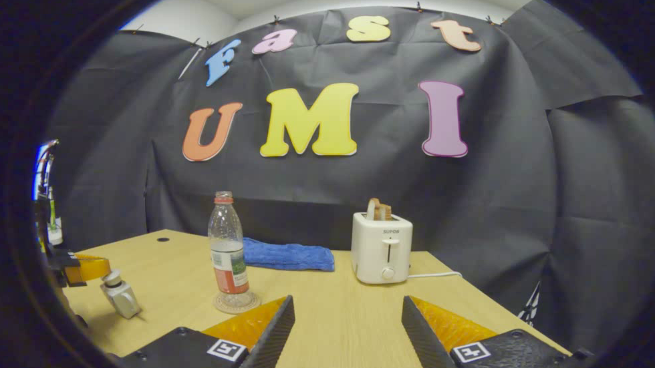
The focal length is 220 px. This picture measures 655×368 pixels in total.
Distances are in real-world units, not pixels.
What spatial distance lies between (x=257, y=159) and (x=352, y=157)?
0.356 m

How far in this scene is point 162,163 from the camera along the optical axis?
3.088ft

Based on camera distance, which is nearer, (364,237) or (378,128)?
(364,237)

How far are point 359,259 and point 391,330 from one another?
20.7 cm

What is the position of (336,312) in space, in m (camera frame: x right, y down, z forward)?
(0.012, 0.251, 0.321)

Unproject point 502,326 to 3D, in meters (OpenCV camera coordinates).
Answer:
(0.301, 0.259, 0.203)

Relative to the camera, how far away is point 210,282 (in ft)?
1.293

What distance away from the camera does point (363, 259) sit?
443 mm

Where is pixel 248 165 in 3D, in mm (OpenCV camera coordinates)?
(-303, -88, 812)

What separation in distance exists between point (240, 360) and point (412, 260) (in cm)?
64.9

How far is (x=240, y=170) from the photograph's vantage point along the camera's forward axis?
818mm

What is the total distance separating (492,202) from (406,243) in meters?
0.404

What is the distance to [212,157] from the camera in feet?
2.827

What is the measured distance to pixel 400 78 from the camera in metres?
0.702

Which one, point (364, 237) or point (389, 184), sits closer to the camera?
point (364, 237)

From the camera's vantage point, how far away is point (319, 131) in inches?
29.78

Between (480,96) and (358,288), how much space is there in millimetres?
825

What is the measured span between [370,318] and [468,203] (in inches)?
20.78

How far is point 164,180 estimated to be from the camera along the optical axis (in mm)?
914

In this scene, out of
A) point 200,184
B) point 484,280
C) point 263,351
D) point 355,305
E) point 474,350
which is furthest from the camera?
point 200,184

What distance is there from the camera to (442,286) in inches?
15.99

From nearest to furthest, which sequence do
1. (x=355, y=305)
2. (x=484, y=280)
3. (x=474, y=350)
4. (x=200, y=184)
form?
(x=474, y=350), (x=355, y=305), (x=484, y=280), (x=200, y=184)

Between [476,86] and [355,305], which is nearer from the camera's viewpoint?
[355,305]
